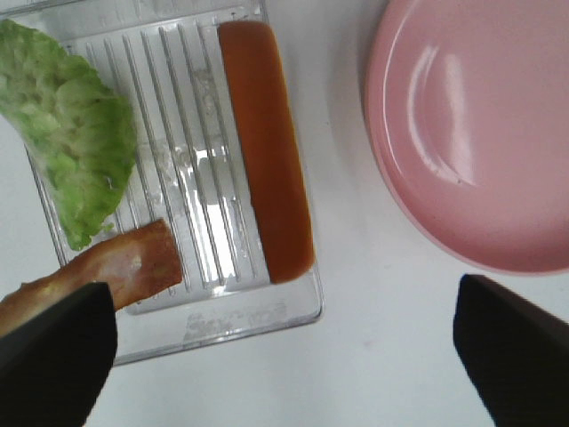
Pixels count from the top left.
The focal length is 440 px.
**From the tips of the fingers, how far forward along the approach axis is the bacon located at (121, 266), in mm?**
140

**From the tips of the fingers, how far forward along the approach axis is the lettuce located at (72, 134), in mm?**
142

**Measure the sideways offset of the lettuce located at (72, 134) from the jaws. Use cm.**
11.5 to the left

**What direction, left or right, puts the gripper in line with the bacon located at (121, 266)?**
left

